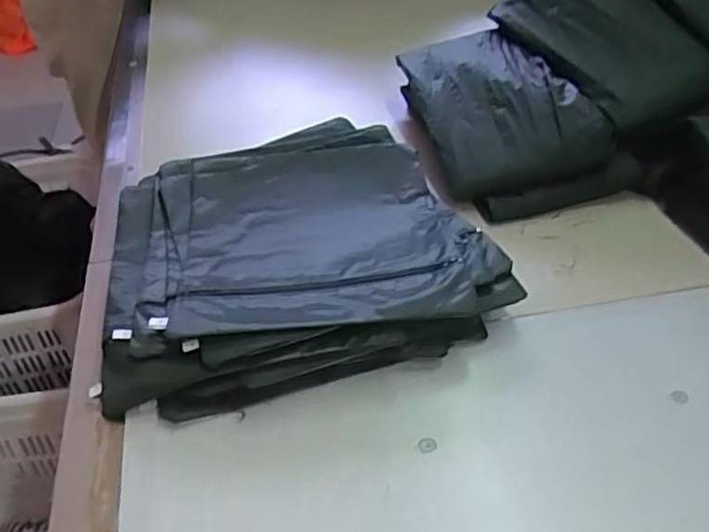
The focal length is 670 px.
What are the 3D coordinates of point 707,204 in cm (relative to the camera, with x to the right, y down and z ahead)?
(37.9, -6.6, 72.2)

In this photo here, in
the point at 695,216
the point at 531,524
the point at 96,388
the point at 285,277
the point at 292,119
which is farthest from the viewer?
the point at 292,119

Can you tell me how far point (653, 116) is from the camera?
827 millimetres

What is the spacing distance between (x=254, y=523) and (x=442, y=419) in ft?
0.556

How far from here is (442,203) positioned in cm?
74.6

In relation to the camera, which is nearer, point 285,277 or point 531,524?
point 531,524

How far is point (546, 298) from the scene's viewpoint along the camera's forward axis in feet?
2.144

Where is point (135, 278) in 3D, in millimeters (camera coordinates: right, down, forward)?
(-216, 13, 664)

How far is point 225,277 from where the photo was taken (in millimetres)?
653

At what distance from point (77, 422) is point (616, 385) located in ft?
1.476

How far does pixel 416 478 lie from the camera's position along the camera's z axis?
51.4 centimetres

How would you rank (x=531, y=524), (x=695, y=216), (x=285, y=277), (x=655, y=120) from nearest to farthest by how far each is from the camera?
1. (x=531, y=524)
2. (x=285, y=277)
3. (x=695, y=216)
4. (x=655, y=120)

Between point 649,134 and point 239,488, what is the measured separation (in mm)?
655

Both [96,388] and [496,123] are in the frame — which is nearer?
[96,388]

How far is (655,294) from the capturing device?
2.163ft

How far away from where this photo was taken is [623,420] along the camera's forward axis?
541 mm

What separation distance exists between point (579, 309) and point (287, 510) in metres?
0.334

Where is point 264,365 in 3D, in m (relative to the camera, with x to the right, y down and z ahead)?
(-0.074, 0.081, 0.549)

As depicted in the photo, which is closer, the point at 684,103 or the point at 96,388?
the point at 96,388

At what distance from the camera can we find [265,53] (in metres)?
1.147

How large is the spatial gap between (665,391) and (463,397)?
16.8 centimetres

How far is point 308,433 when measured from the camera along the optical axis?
0.541 m

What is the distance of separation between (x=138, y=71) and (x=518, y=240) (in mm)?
673
